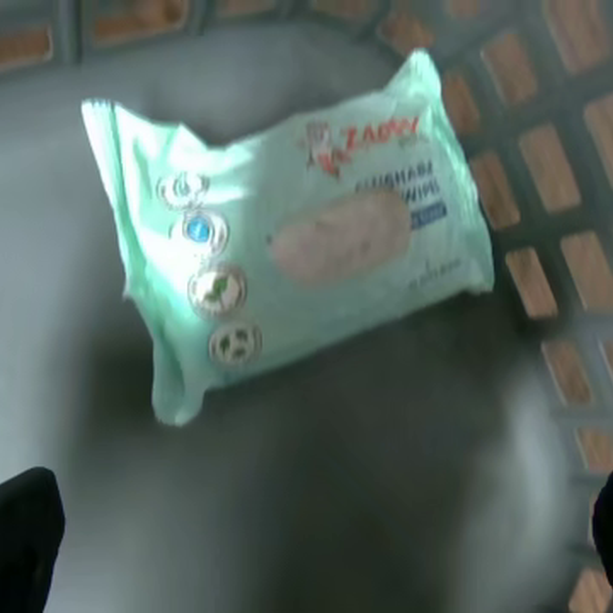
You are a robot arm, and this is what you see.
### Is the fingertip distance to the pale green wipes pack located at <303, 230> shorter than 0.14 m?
Yes.

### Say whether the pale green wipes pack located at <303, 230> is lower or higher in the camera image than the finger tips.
Higher.

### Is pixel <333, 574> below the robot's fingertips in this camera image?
Yes.

